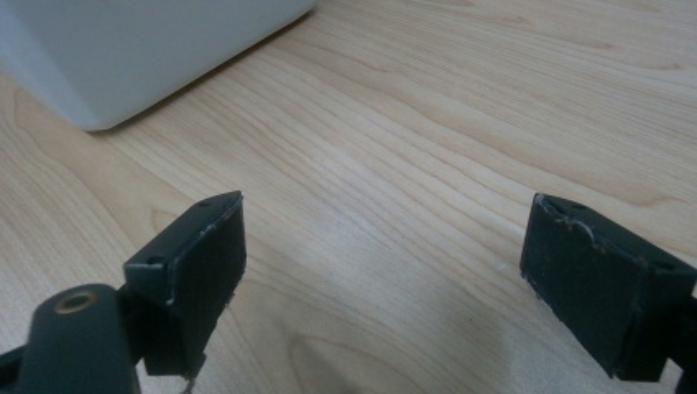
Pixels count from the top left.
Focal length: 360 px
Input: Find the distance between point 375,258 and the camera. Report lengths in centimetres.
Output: 12.3 centimetres
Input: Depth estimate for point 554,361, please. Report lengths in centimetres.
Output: 10.2 centimetres
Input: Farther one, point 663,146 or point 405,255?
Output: point 663,146
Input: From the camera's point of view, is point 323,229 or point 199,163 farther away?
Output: point 199,163
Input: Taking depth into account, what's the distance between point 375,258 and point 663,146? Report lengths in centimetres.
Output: 13.5 centimetres
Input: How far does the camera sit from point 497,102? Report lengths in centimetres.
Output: 17.2 centimetres
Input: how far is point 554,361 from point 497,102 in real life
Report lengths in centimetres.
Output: 11.7 centimetres
